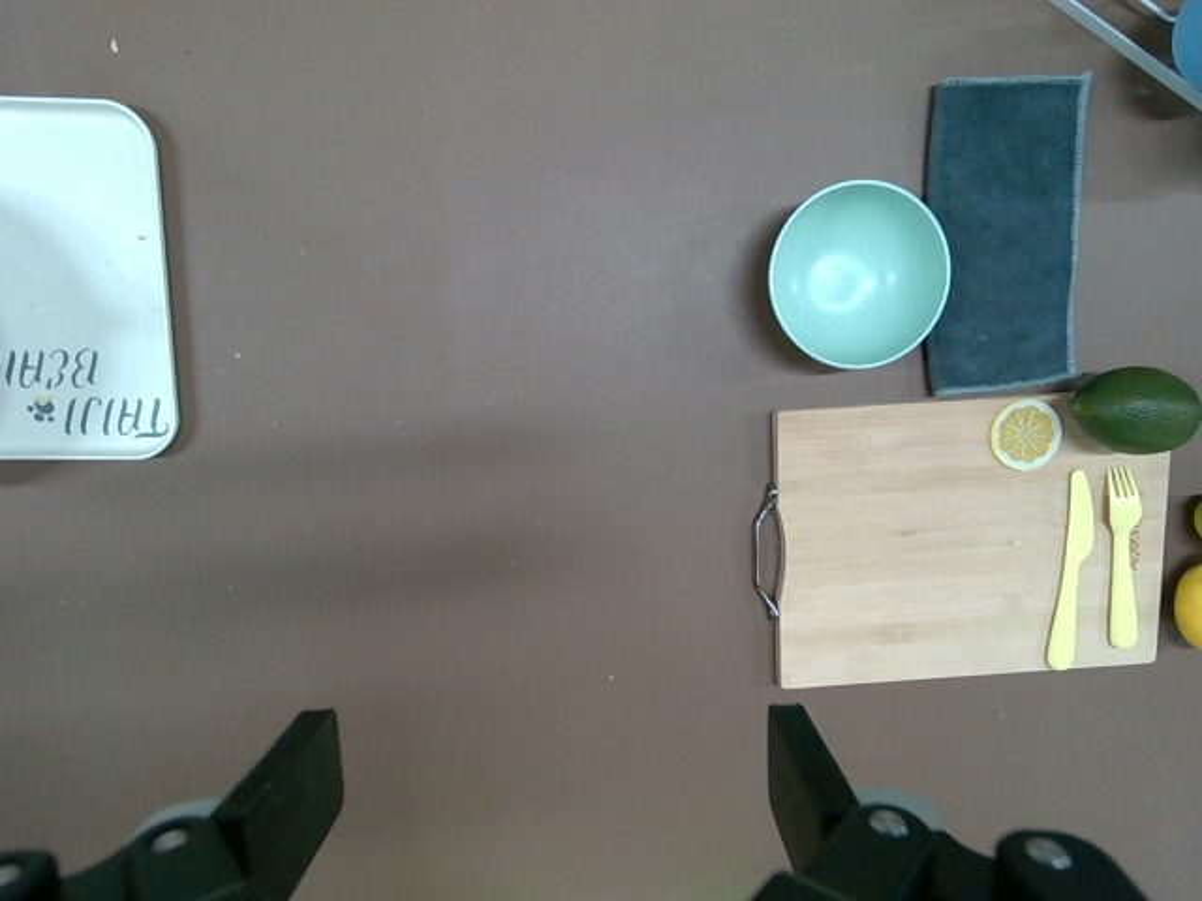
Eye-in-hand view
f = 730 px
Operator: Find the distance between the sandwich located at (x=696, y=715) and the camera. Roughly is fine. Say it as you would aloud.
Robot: not in view
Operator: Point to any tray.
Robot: (x=77, y=282)
